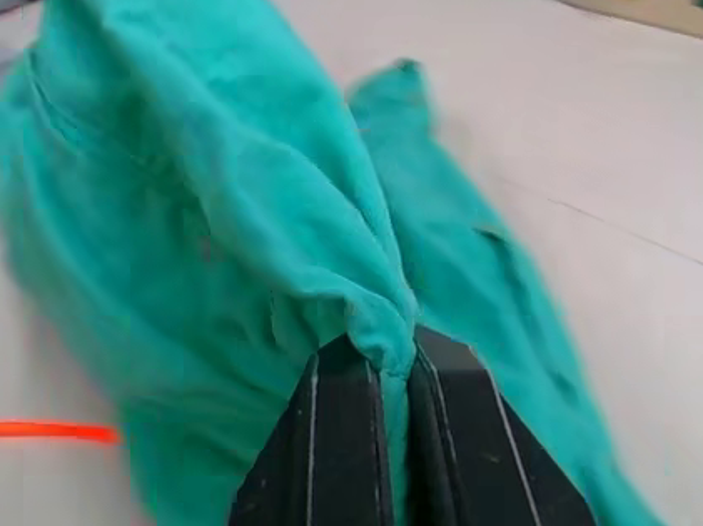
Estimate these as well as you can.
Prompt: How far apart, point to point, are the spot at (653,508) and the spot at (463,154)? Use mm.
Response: 235 millimetres

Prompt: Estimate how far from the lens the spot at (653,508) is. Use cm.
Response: 20.0 centimetres

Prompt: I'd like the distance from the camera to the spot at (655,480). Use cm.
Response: 20.8 centimetres

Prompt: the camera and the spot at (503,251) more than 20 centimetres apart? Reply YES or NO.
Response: YES

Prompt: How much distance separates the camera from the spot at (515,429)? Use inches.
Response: 2.7 inches

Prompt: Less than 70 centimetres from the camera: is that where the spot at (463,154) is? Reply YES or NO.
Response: YES

